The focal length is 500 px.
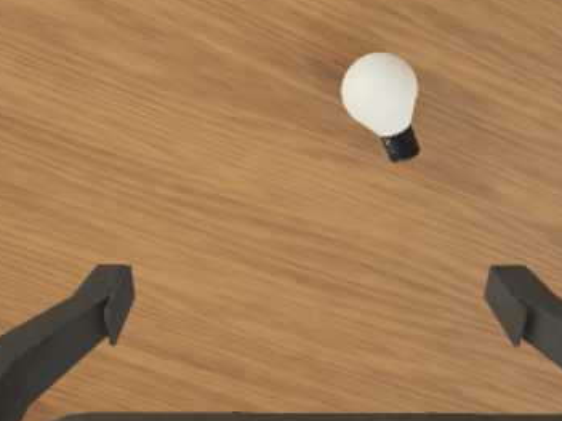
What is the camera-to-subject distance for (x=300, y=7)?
9.60 inches

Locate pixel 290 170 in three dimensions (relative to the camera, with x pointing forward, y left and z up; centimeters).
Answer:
(28.5, -0.5, 2.3)

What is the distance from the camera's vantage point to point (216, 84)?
26.1cm

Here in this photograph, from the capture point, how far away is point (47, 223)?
300 mm

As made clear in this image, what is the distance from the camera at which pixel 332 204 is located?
0.296 m

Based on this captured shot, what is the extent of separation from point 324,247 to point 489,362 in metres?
0.149

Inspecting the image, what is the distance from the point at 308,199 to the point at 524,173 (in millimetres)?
124

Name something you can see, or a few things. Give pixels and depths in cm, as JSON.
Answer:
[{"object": "bulb", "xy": [385, 101], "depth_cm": 23.0}]

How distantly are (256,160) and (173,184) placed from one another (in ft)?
0.166

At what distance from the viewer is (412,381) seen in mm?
362

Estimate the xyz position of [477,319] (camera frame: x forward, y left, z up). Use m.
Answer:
(0.337, -0.129, -0.071)

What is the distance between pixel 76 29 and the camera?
0.247m

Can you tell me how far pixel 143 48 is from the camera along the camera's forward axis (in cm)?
25.2

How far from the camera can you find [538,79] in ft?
0.861
